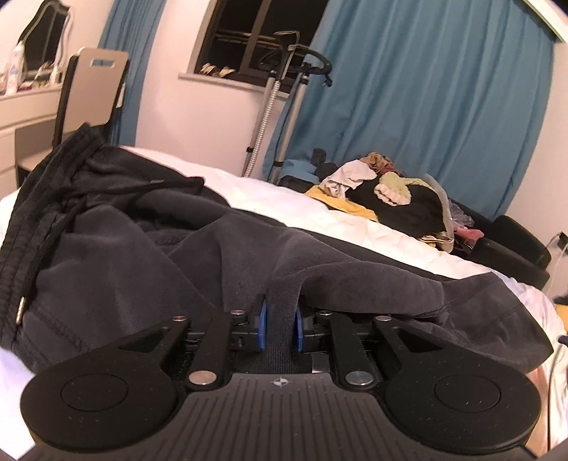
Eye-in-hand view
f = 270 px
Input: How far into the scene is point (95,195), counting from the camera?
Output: 27 cm.
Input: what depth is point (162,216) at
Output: 30 cm.
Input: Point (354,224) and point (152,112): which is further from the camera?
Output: Point (152,112).
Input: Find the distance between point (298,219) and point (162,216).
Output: 24 cm.
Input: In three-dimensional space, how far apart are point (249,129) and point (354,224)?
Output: 115 cm.
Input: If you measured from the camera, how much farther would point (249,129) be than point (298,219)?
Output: 98 cm.
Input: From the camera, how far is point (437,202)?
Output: 112 cm.
